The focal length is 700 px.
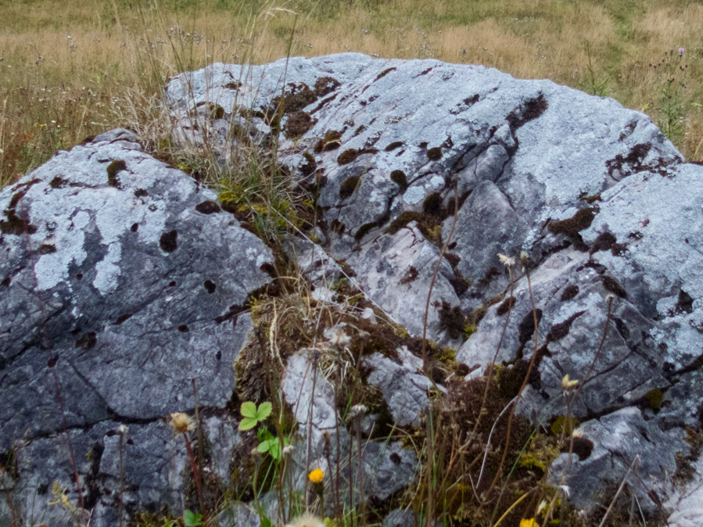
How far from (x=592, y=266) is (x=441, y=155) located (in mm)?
753

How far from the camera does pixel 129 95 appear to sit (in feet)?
11.3

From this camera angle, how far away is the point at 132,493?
208cm

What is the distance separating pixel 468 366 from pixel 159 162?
4.72 ft

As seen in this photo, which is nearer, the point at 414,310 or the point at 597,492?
the point at 597,492

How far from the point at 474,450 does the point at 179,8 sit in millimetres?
12993

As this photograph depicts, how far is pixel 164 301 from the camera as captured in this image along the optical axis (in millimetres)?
2342

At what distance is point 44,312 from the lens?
91.0 inches

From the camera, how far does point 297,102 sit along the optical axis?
3.38 m

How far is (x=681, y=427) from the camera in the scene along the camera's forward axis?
1.81 m

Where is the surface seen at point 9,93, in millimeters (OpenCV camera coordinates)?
(-2796, -1432, 6101)

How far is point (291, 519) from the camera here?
1810mm

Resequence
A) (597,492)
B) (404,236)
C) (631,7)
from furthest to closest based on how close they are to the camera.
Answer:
(631,7) → (404,236) → (597,492)

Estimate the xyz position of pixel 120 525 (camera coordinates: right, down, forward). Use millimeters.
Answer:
(-486, 559, 1627)

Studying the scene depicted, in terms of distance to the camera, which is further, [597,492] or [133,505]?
[133,505]

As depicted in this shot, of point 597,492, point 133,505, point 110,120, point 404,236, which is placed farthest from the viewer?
point 110,120

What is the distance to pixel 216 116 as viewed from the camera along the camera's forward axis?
10.2ft

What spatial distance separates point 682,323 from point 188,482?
56.9 inches

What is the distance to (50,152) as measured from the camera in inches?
189

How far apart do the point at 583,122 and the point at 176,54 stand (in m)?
1.92

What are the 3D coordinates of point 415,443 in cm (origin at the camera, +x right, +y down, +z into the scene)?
(19, 49, 196)

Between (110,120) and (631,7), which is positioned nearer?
(110,120)

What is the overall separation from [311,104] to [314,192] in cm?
73
